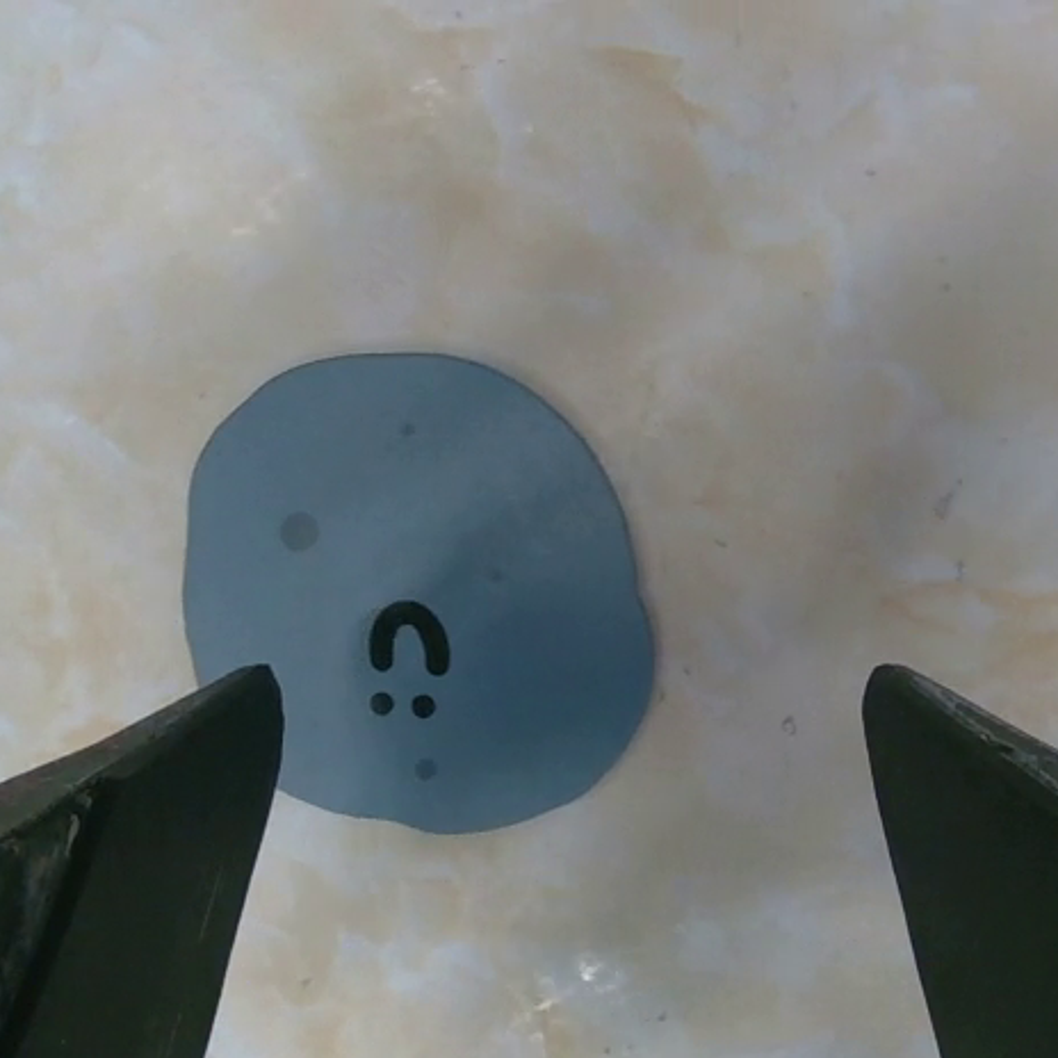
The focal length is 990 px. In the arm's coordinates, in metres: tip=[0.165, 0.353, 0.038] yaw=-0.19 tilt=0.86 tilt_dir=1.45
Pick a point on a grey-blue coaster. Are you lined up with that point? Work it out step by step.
Grey-blue coaster: pixel (418, 589)
Spot straight below the gripper: (584, 669)
Error right in the image ≈ -0.029 m
Error up in the image ≈ 0.014 m
Image right, in the arm's axes = (cos(yaw), sin(yaw)) = (cos(-0.19), sin(-0.19)) = (0.982, -0.189)
Image up, in the arm's axes = (-sin(yaw), cos(yaw)) = (0.189, 0.982)
Move = error right × image right + error up × image up = -0.029 × (0.982, -0.189) + 0.014 × (0.189, 0.982) = (-0.026, 0.019) m
Target = tip + move = (0.165, 0.353) + (-0.026, 0.019) = (0.139, 0.372) m
Length of the move = √((-0.026)² + 0.019²) = 0.032 m
Lined up (within 0.02 m)? 0.032 ≥ 0.02, so no
